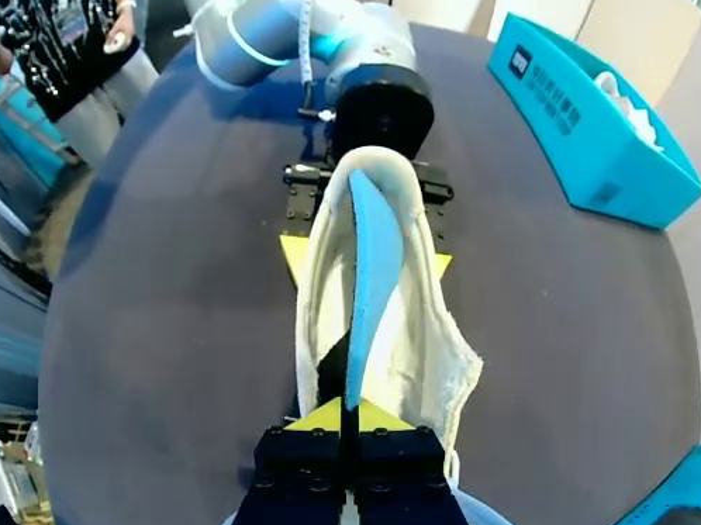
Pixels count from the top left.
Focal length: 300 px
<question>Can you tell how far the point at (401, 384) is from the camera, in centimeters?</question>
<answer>From where the picture was taken, the point at (401, 384) is about 14 cm away.</answer>
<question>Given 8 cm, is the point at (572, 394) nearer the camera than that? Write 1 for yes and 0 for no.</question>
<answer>0</answer>
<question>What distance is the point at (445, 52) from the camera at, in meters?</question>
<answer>The distance from the camera to the point at (445, 52) is 0.47 m.</answer>
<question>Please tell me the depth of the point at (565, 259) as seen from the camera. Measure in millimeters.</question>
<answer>The point at (565, 259) sits 264 mm from the camera.</answer>
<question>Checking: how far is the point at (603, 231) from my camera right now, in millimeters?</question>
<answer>The estimated depth of the point at (603, 231) from the camera is 290 mm.</answer>
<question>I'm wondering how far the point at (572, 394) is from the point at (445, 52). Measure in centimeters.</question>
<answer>In the real scene, the point at (445, 52) and the point at (572, 394) are separated by 61 cm, point to point.</answer>
